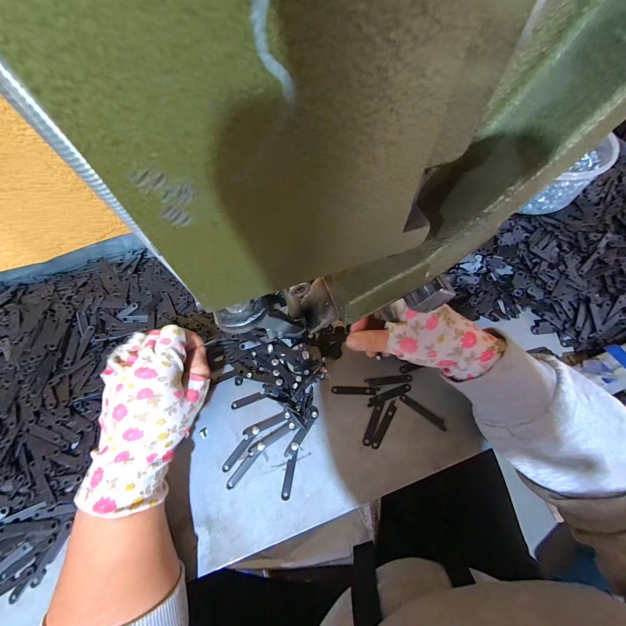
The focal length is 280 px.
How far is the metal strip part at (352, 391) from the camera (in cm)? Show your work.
Edges: (331, 388), (378, 390)
True span ≈ 5.5 cm
Span in the image = √((378 − 331)² + (390 − 388)²) = 47 px
Distance = focal length × true span / span in the image = 280 × 5.5 / 47 = 32.8 cm
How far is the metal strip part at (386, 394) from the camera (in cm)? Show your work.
Edges: (367, 407), (410, 385)
True span ≈ 5.4 cm
Span in the image = √((410 − 367)² + (407 − 385)²) = 48 px
Distance = focal length × true span / span in the image = 280 × 5.4 / 48 = 31.5 cm
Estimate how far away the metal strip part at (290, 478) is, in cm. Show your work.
Edges: (293, 451), (284, 501)
True span ≈ 5.1 cm
Span in the image = √((293 − 284)² + (501 − 451)²) = 51 px
Distance = focal length × true span / span in the image = 280 × 5.1 / 51 = 28.0 cm
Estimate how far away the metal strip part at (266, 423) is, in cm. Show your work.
Edges: (243, 435), (289, 413)
True span ≈ 5.6 cm
Span in the image = √((289 − 243)² + (435 − 413)²) = 51 px
Distance = focal length × true span / span in the image = 280 × 5.6 / 51 = 30.7 cm
